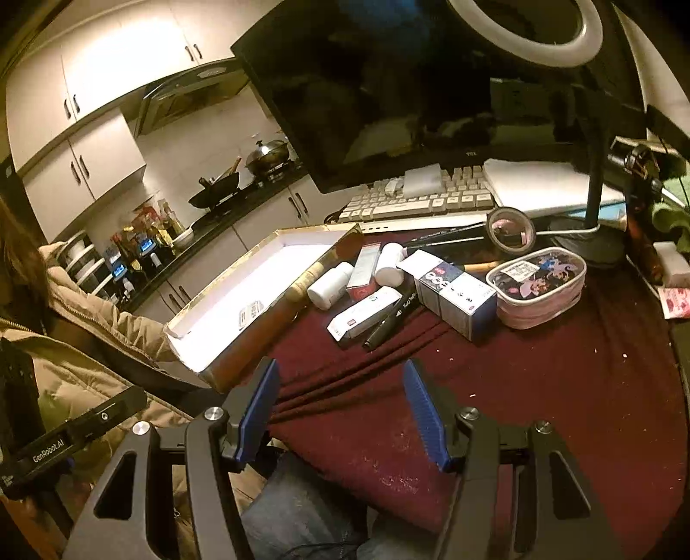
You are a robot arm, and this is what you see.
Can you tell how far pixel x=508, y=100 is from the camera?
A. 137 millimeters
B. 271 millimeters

B

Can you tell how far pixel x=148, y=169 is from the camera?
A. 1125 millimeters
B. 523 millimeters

A

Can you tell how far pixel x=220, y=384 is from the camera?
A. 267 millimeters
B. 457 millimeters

A

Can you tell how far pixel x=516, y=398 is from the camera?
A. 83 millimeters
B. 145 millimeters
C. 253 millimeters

B

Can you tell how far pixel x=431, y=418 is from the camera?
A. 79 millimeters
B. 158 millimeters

A

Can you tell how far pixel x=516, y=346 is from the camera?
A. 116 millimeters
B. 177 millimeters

B

